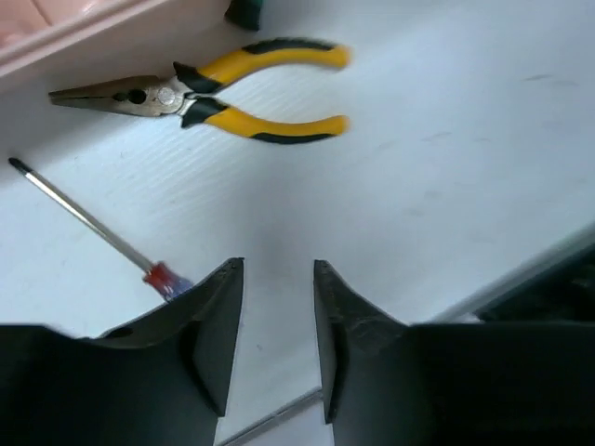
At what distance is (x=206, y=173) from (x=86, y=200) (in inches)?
2.88

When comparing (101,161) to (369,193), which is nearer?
(101,161)

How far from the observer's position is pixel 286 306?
0.272m

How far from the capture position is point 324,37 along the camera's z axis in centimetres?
21.0

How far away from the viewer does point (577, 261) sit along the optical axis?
12.10 inches

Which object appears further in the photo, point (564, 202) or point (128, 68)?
point (564, 202)

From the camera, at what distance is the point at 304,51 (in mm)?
202

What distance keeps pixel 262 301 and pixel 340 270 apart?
0.061 metres

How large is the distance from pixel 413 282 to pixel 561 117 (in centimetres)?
16.0

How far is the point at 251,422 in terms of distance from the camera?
30.6cm

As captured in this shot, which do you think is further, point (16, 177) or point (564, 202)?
point (564, 202)

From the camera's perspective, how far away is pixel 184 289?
24.4cm

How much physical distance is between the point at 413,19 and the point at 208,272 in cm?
20.5

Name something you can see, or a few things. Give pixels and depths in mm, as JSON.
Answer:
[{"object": "blue-handled screwdriver", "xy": [88, 222], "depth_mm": 222}]

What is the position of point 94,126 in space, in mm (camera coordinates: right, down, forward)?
(-111, -56, 204)

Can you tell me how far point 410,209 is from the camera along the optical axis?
0.861 ft

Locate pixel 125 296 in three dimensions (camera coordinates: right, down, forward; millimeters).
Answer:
(-111, 47, 245)

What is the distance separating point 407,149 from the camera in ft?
0.805
